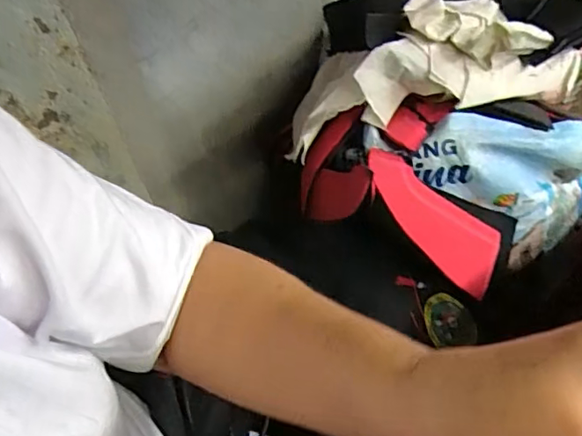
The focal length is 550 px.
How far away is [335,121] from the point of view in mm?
595

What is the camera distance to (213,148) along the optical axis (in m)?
0.71

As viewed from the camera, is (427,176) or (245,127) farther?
(245,127)

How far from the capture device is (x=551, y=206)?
564mm

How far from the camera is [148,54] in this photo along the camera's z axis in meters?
0.55

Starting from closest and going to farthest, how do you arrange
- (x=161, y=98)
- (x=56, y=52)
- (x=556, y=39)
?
(x=56, y=52), (x=556, y=39), (x=161, y=98)

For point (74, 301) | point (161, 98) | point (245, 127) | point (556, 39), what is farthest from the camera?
point (245, 127)

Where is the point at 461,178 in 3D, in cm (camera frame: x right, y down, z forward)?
(17.2, -3.9, 54.2)

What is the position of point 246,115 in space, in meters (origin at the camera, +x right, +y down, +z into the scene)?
(-0.058, -0.134, 0.722)

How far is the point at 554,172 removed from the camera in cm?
56.6

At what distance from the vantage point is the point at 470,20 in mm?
549

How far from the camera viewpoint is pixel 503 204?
0.55 m

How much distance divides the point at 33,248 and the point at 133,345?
0.337 feet

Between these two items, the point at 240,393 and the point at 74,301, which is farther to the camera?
the point at 240,393

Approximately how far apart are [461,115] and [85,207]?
0.39 m

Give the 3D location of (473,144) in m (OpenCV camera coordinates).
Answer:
(0.180, -0.072, 0.530)

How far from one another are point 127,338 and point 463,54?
1.409 ft

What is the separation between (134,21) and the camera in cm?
52.0

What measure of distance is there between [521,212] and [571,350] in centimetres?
41.0

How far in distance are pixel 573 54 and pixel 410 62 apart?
19.5cm

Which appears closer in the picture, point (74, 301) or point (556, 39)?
point (74, 301)

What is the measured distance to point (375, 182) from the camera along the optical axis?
0.53 metres

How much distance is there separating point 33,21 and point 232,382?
0.31m
